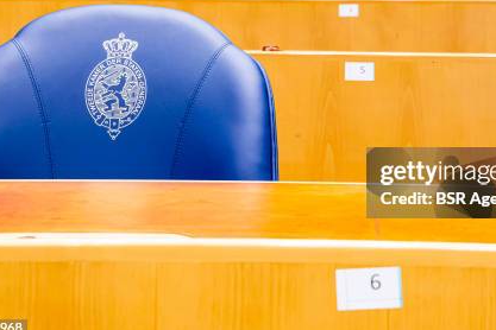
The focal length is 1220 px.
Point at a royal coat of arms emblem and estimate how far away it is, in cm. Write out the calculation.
Pixel: (115, 87)
Edges: (112, 139), (123, 33)
Size in the image = sqrt((123 - 112)^2 + (139 - 33)^2) = 107 px
Real size ≈ 15.0 cm
Distance from the camera = focal length * real size / size in the image = 1220 * 15.0 / 107 = 171.0 cm
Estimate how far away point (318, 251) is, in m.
1.10
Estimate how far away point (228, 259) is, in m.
1.10
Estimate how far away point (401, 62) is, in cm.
232.1
